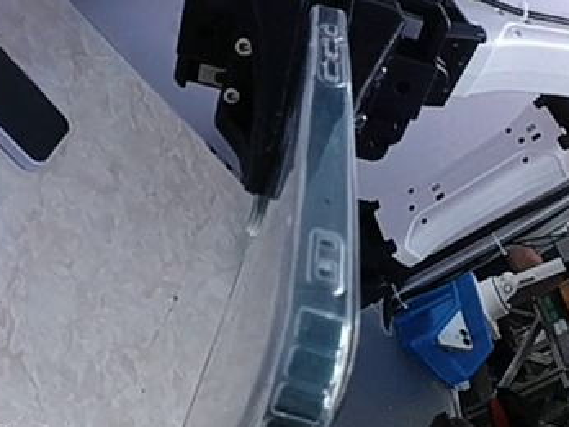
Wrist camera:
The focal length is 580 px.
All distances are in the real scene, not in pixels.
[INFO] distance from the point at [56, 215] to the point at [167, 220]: 139 mm.
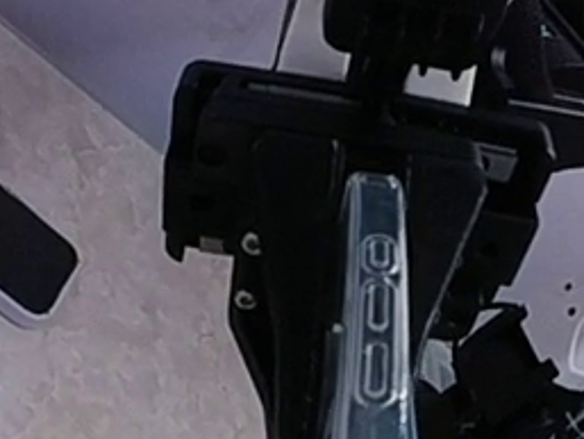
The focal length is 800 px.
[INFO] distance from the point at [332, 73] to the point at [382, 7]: 51 mm.
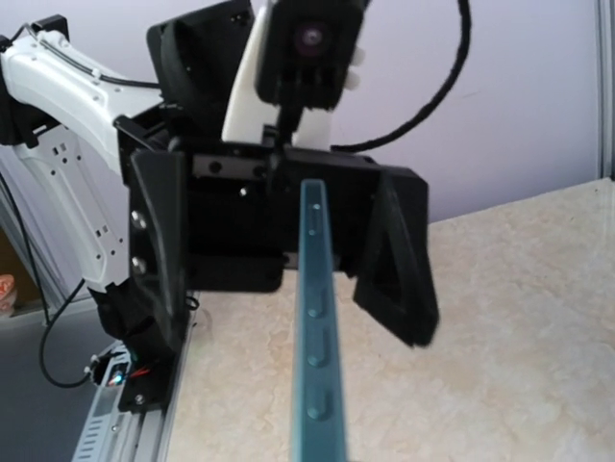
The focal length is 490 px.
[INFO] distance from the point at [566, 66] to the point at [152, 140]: 681 mm.
